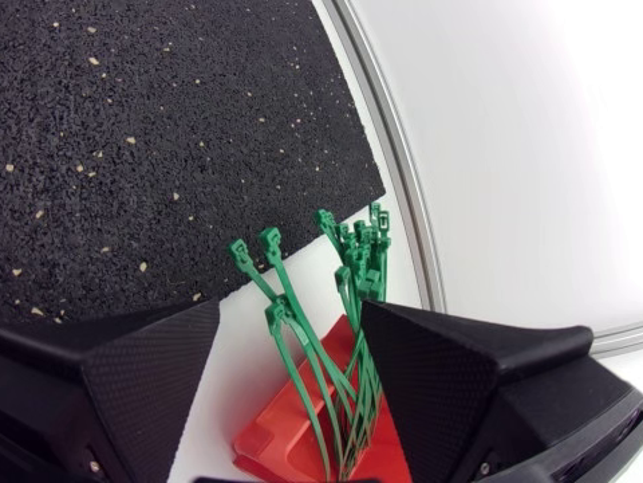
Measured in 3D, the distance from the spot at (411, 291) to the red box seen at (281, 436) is 39.6 centimeters.
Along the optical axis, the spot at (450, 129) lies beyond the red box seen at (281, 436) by 30.7 centimeters.
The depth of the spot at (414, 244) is 50.3 centimeters.
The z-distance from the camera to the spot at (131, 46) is 13.7 centimeters.
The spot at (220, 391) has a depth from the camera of 18.0 centimeters.
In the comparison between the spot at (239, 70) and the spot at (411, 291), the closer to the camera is the spot at (239, 70).
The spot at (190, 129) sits 17.4 centimeters from the camera.
